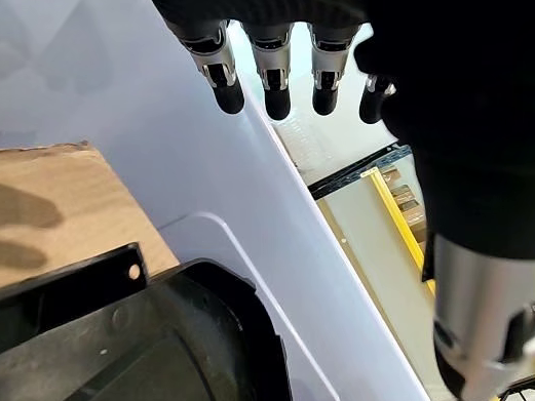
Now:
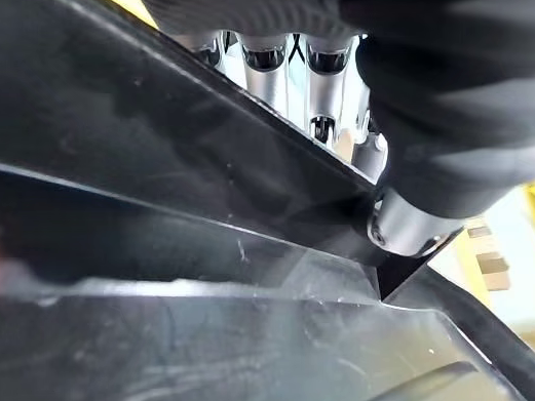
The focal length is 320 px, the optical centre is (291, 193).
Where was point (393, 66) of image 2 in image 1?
on the gripper
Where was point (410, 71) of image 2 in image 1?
on the gripper
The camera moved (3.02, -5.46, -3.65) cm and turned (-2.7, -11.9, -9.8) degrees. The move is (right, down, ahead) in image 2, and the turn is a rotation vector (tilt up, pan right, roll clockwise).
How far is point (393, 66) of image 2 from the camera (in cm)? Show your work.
In image 1: it moves with the camera, so can't triangulate
Depth ≈ 5.9 cm
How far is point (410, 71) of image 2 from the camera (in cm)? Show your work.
In image 1: it moves with the camera, so can't triangulate
Depth ≈ 5.7 cm
